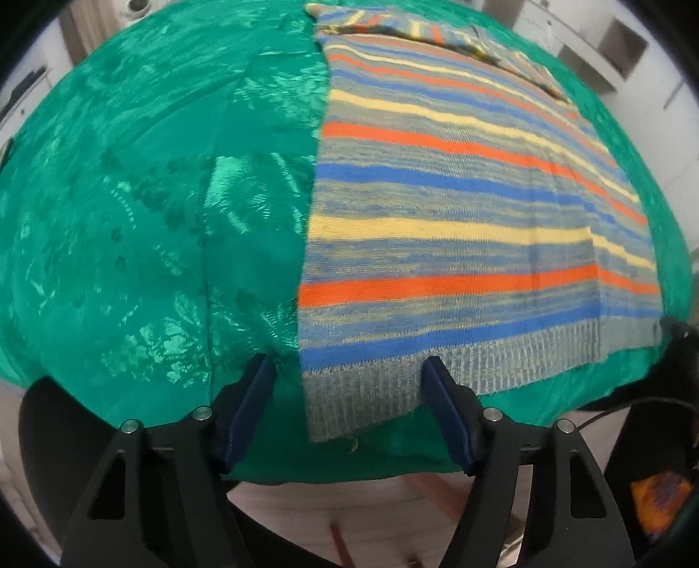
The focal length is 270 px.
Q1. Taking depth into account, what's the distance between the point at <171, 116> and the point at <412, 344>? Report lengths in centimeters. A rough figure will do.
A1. Around 19 cm

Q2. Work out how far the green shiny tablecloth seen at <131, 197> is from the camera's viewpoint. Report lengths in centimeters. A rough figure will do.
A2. Around 10 cm

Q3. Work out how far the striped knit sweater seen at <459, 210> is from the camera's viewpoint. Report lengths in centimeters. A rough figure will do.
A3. Around 12 cm

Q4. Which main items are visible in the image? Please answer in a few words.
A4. Striped knitted garment, shiny green cloth, black gripper fingers.

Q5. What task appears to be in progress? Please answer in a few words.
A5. Folding or arranging a garment.

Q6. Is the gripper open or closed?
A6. The gripper is open, with a clear gap between its two fingers.

